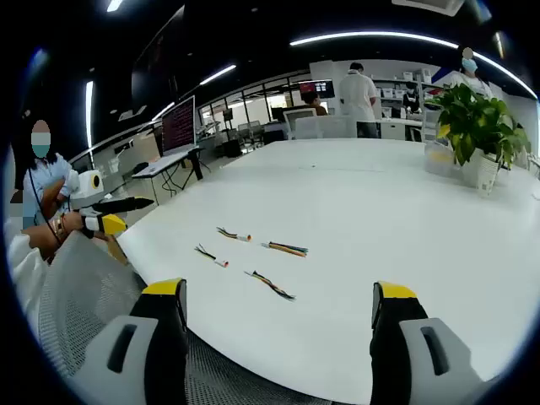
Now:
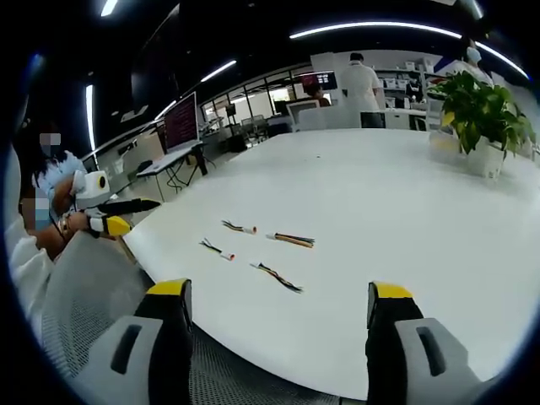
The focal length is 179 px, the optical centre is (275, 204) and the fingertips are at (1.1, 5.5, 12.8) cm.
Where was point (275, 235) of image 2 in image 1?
[269, 243]
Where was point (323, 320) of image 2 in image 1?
[316, 327]
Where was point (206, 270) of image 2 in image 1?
[200, 275]
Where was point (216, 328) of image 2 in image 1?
[210, 333]
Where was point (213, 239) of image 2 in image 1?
[207, 245]
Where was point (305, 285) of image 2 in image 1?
[298, 294]
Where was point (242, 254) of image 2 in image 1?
[236, 261]
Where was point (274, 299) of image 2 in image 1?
[268, 306]
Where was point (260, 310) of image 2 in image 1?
[253, 317]
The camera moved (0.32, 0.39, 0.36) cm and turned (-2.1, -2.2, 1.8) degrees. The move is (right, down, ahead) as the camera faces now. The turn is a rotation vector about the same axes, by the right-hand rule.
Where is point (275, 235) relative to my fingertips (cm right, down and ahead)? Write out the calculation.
In image 1: (269, 243)
Lens distortion: small
With the camera's turn undone = (269, 243) rotated by (2.1, 2.2, -1.8) degrees = (277, 236)
Shift in x = 277 − 275 = 2 px, too small to triangulate
Depth ≈ 30.0 cm
Right of the camera = (x − centre x) × depth / focal length = (275 − 275) × 30.0 / 179 = 0.0 cm
Down from the camera = (y − centre y) × depth / focal length = (235 − 204) × 30.0 / 179 = 5.2 cm
Offset = (right, down, depth) − fingertips = (0.0, 5.2, 30.0) − (1.1, 5.5, 12.8) = (-1.1, -0.3, 17.2) cm
Between the fingers? no
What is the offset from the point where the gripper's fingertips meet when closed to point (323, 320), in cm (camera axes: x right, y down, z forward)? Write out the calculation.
In image 1: (316, 327)
Lens distortion: too large to triangulate
Depth ≈ 15.9 cm
Right of the camera ≈ 5.2 cm
Down from the camera ≈ 12.6 cm
Offset = (right, down, depth) − fingertips = (5.2, 12.6, 15.9) − (1.1, 5.5, 12.8) = (4.1, 7.1, 3.1) cm
Between the fingers? no
